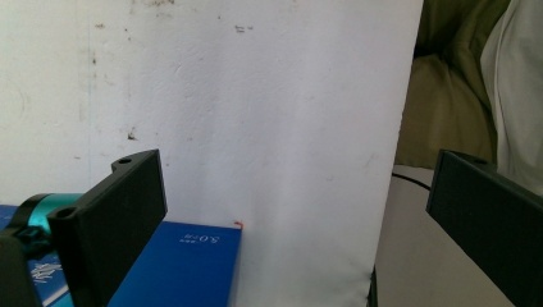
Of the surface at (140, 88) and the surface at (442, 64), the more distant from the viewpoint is the surface at (442, 64).
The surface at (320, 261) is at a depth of 290 mm.
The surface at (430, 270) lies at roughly 1008 mm from the camera.
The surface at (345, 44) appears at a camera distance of 254 mm.
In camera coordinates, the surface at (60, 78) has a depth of 255 mm.
